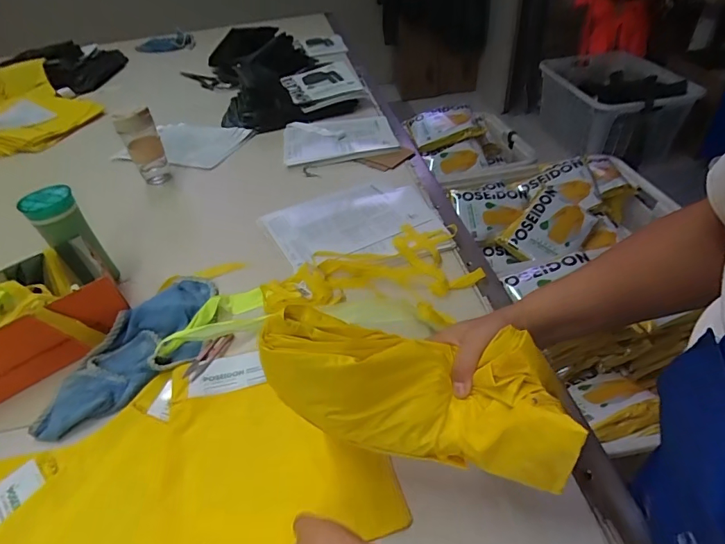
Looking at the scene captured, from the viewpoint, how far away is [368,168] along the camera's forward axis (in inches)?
43.12

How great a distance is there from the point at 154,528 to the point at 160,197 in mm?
810

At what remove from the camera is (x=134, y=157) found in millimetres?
1043

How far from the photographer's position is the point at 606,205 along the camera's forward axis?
185.1 centimetres

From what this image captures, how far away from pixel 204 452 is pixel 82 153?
3.944 ft

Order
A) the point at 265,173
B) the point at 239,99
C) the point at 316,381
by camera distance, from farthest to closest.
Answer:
the point at 239,99 → the point at 265,173 → the point at 316,381

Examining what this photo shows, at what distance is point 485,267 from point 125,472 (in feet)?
1.97

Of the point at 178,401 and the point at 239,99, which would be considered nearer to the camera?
the point at 178,401

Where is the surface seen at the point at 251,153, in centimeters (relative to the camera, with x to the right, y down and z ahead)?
(-29.8, -31.8, 116.7)

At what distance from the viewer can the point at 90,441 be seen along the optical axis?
54.9 cm

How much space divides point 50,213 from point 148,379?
12.68 inches

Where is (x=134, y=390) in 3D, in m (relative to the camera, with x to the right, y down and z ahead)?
(-0.319, 0.165, 0.606)

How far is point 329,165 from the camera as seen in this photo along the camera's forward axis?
3.656ft

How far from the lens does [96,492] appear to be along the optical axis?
0.50 meters

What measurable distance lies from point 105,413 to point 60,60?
1.68 metres

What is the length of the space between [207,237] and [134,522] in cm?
82.4

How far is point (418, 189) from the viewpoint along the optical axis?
3.315ft

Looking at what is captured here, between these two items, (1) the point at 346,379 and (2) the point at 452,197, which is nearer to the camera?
(1) the point at 346,379

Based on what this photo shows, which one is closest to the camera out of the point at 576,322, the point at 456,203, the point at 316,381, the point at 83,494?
the point at 316,381

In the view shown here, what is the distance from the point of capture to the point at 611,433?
3.529 feet

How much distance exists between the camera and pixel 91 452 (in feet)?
1.77

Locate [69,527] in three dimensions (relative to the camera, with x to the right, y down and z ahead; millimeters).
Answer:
(-316, 275, 468)

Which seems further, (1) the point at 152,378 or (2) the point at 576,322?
(1) the point at 152,378
